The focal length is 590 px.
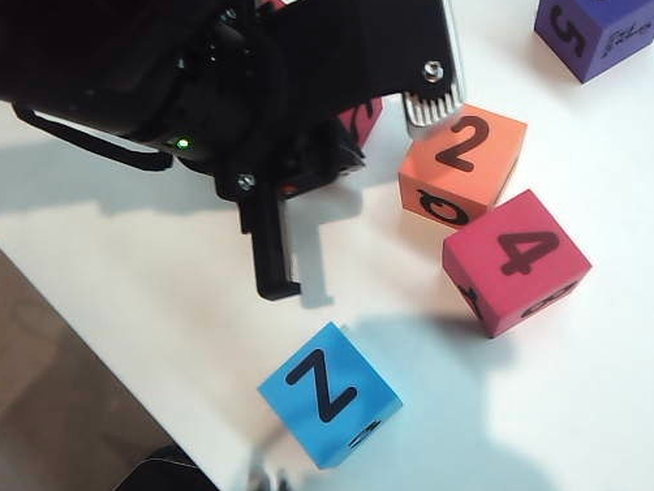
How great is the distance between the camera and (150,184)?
1.308ft

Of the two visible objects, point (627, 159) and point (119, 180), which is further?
point (119, 180)

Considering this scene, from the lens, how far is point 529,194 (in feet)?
0.977

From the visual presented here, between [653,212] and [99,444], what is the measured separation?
104.5cm

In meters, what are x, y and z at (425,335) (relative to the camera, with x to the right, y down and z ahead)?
(0.056, 0.051, 0.333)

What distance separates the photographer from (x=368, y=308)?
0.345m

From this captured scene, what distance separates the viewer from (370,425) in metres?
0.285

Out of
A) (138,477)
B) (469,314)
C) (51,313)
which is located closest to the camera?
(469,314)

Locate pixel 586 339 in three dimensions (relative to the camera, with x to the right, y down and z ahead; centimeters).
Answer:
(13.9, 5.0, 31.7)

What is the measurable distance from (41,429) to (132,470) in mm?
210

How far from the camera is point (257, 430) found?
0.333 metres

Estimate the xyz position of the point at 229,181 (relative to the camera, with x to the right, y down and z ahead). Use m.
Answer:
(-0.041, -0.027, 0.254)

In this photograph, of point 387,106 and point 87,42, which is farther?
point 387,106

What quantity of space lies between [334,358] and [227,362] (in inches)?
3.50

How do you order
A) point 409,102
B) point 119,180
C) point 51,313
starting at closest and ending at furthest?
point 409,102
point 119,180
point 51,313

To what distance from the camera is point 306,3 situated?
0.785 feet

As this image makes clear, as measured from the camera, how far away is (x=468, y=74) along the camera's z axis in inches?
15.03

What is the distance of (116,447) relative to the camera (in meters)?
1.084

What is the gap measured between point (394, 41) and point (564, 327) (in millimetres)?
187

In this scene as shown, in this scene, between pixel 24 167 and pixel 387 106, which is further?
pixel 24 167

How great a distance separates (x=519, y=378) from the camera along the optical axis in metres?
0.317

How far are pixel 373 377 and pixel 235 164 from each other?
0.389ft

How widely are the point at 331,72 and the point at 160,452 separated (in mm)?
968
